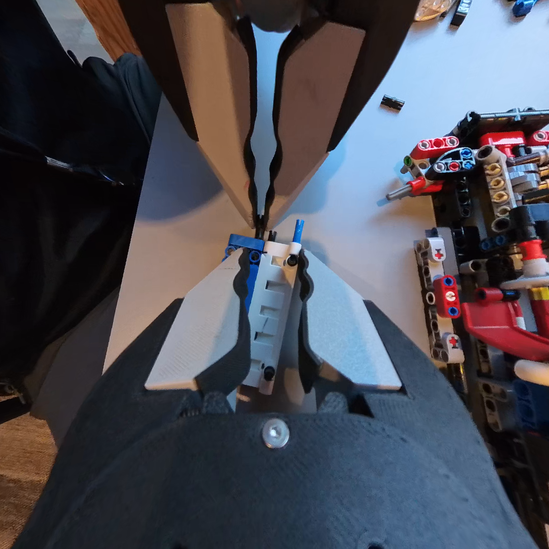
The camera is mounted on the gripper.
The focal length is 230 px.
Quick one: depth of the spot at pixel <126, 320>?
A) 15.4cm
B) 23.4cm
A
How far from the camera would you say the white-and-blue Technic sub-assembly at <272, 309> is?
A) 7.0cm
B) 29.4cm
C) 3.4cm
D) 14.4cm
D
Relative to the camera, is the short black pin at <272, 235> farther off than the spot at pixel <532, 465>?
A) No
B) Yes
B
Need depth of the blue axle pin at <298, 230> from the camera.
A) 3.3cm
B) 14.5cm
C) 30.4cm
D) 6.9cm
B
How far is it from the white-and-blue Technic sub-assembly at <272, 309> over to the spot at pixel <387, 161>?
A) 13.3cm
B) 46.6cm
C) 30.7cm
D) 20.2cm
A
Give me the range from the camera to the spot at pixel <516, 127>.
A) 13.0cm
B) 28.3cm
A
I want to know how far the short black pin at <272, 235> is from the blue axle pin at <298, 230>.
1.9cm
